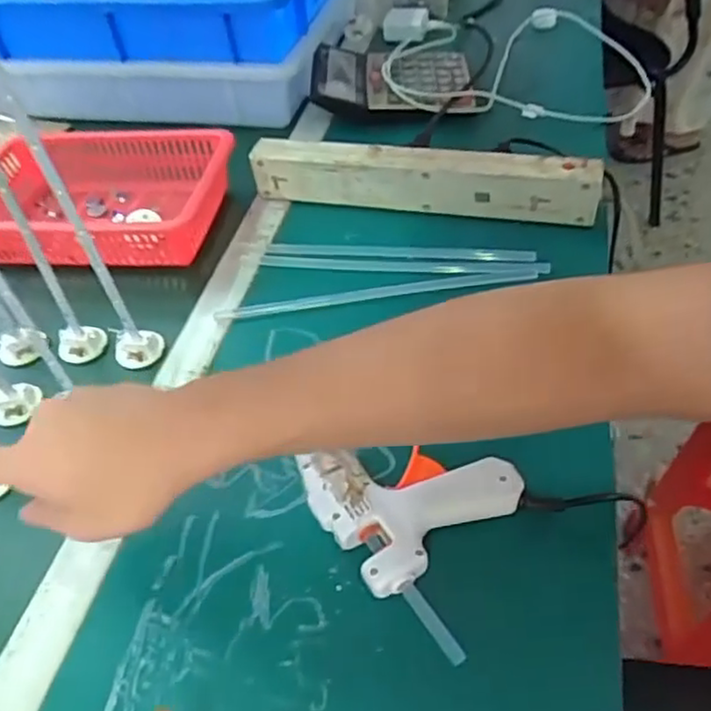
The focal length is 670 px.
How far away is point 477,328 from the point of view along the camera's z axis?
0.342 m

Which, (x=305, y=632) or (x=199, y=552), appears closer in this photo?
(x=305, y=632)

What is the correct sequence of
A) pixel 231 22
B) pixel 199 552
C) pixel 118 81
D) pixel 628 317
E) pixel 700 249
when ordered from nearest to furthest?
pixel 628 317 → pixel 199 552 → pixel 231 22 → pixel 118 81 → pixel 700 249

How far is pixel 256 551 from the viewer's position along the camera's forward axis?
1.364 feet

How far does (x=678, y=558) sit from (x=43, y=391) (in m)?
1.061

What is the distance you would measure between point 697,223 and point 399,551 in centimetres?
176.4

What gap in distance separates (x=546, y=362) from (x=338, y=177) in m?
0.364

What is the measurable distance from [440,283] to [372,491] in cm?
22.1

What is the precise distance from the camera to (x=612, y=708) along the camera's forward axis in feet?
1.165

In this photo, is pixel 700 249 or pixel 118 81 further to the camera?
pixel 700 249

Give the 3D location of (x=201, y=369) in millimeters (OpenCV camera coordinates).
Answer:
(-121, 11, 531)

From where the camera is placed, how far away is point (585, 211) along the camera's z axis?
1.922ft

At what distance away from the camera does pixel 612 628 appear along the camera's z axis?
0.378 metres

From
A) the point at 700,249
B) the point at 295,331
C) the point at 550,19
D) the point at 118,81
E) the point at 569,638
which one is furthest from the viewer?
the point at 700,249

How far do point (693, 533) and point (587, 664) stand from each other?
3.151ft

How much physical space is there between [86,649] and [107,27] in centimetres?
67.4

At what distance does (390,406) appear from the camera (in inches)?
13.42

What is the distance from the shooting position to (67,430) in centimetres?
34.6

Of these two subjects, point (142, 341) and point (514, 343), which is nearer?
point (514, 343)

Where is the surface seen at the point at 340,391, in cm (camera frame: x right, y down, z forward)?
(-0.8, 1.8, 33.7)

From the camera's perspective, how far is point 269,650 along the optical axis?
1.222ft

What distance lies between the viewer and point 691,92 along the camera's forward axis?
1.793 metres

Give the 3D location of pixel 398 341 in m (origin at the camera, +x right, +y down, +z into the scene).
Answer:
(0.022, -0.007, 0.345)
